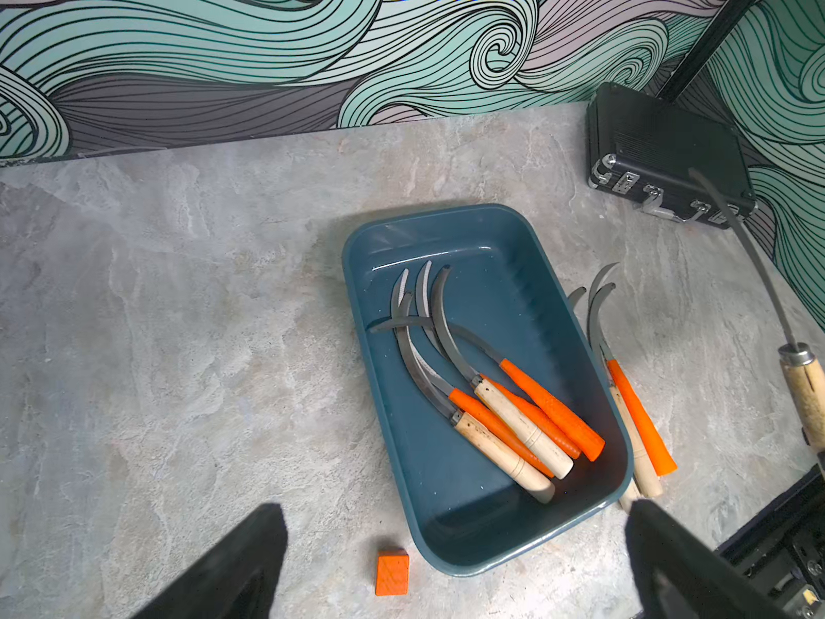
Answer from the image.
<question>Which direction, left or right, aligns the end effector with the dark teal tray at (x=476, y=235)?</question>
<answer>That's right.</answer>
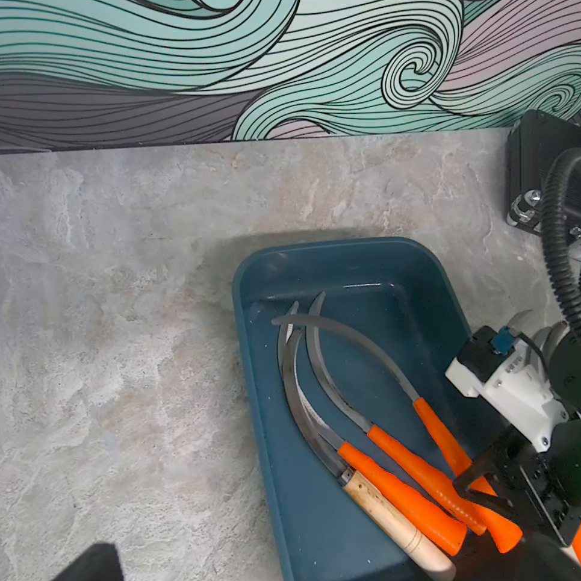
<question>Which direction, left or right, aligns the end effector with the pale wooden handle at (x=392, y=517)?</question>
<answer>That's right.</answer>
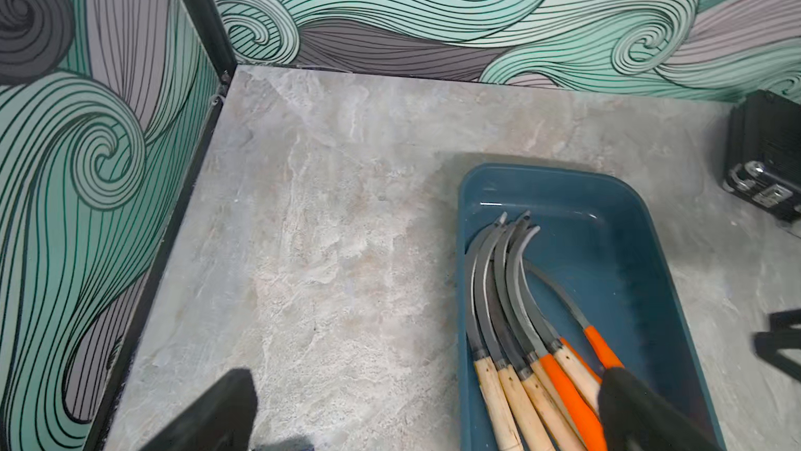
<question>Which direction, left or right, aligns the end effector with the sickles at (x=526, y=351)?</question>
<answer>That's right.</answer>
